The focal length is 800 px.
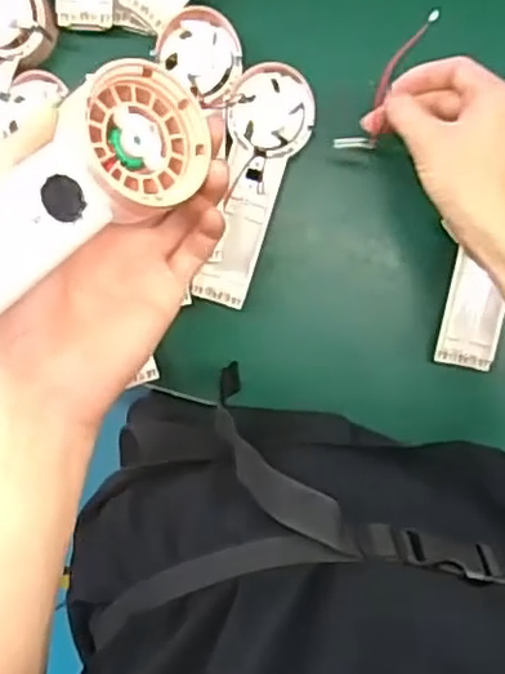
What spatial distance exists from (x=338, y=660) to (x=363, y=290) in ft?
1.20

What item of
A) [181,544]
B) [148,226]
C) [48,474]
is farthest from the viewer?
[181,544]

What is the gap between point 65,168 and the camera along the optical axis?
1.094 feet

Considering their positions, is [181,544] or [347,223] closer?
[181,544]

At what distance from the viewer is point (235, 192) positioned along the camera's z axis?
60.4cm

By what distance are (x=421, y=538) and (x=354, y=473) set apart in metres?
0.05

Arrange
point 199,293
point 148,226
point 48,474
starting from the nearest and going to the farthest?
point 48,474 < point 148,226 < point 199,293

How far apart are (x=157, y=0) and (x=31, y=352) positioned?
35.6 centimetres

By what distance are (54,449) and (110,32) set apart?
0.40 meters

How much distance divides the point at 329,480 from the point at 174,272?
14.3 cm

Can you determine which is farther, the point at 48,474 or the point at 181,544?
the point at 181,544

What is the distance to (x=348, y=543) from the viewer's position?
1.312ft

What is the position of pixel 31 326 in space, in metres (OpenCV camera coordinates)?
(-0.095, -0.004, 0.340)

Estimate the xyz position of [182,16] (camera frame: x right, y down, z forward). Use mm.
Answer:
(-51, -230, 580)

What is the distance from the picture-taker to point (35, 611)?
34.0 centimetres

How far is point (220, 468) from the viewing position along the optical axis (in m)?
0.47

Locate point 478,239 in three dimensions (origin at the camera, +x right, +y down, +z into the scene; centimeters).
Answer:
(12.7, -5.5, 45.4)

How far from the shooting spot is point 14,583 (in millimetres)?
337

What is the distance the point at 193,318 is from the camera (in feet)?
2.03

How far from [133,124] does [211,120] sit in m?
0.04

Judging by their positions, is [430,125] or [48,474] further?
[430,125]

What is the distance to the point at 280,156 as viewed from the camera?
592 millimetres

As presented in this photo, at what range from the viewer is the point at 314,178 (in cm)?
61.8
